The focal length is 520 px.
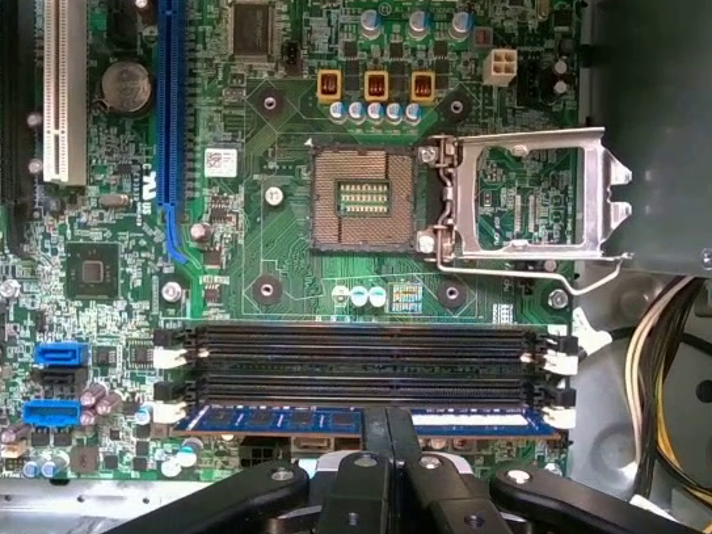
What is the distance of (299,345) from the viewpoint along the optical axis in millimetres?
207

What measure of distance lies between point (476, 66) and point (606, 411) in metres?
0.156

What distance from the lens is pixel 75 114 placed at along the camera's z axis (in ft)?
0.653

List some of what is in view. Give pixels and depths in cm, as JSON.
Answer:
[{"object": "green motherboard", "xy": [257, 232], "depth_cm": 21.0}, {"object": "ram", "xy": [285, 420], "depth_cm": 19.3}, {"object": "open processor socket", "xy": [363, 200], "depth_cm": 20.9}]

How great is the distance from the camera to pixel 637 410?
0.220 m

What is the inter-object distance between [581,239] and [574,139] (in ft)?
0.120

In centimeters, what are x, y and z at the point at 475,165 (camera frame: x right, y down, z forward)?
(4.6, -3.9, 20.2)

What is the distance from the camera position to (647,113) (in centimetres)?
17.8

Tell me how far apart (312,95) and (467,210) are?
7.7 centimetres

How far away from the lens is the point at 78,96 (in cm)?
20.0

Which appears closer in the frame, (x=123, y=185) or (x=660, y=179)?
(x=660, y=179)

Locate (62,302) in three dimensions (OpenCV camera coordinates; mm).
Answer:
(-121, 15, 211)

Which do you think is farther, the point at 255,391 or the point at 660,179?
the point at 255,391

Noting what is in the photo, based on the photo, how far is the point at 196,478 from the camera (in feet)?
0.706

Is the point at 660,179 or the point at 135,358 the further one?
the point at 135,358

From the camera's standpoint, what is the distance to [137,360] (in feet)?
0.692

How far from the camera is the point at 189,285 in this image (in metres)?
0.211

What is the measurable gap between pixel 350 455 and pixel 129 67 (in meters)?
0.172
